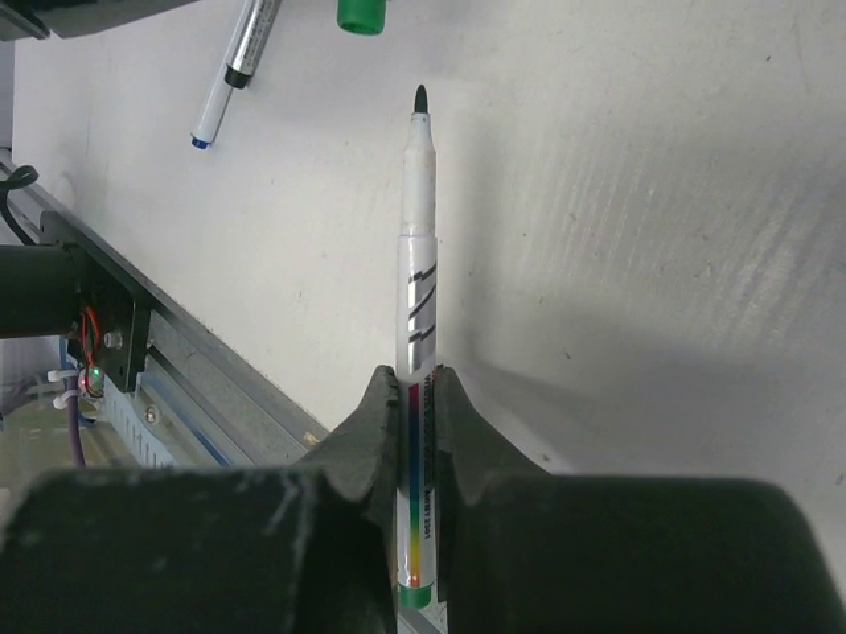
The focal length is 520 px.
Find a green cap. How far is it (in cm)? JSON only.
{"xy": [362, 23], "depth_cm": 11.6}
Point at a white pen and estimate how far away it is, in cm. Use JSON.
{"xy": [418, 243], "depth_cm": 12.4}
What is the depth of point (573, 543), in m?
0.031
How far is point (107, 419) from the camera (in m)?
0.371
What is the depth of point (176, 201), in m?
0.275
